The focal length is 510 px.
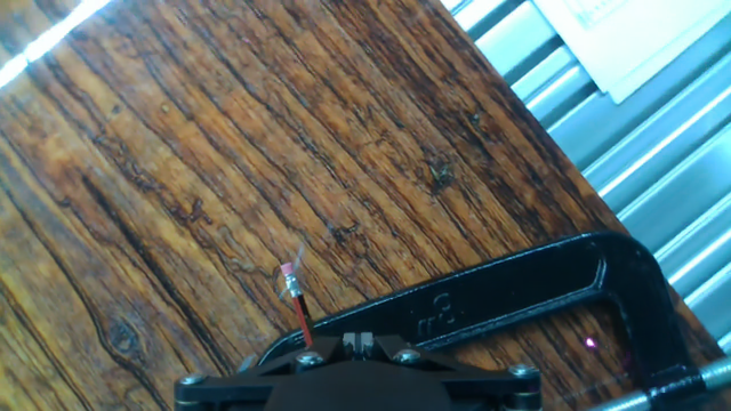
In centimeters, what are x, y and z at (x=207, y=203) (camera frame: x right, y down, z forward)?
(-11.0, 0.2, 35.3)

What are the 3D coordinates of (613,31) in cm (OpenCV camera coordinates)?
(16.7, -11.6, 35.4)

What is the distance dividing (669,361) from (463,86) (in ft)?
0.753

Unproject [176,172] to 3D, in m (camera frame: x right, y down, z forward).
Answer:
(-0.131, -0.019, 0.352)

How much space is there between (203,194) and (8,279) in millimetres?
145

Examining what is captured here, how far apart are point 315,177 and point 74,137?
6.47 inches

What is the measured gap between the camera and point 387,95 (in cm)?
35.2

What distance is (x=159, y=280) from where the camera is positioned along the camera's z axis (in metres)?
0.354

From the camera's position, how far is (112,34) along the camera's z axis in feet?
1.141

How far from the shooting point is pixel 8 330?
353mm

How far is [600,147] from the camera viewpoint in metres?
0.358

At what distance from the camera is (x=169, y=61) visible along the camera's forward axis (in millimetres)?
349

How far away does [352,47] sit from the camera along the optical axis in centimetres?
35.1

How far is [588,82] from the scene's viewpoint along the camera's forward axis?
0.356 metres

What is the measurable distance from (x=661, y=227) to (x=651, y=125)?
0.072 meters

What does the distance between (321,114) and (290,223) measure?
3.04 inches

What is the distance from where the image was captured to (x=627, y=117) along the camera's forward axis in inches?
14.07

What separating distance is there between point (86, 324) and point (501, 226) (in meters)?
0.293
